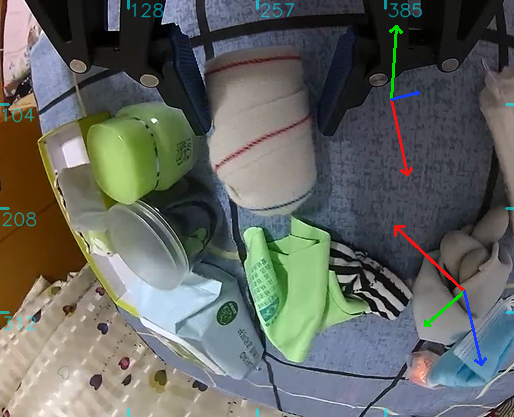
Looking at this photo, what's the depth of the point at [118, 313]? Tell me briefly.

The camera is 84.7cm from the point at [118, 313].

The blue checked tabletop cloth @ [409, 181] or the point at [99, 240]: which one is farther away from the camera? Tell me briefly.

My answer is the point at [99, 240].

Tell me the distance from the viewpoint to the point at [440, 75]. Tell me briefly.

Roughly 8.3cm from the viewpoint.

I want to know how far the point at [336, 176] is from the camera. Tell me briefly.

The depth is 13.4cm.

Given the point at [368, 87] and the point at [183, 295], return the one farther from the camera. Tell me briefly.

the point at [183, 295]

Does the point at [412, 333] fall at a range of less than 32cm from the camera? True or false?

true

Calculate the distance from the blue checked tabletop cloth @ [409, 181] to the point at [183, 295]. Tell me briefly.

approx 17.5cm

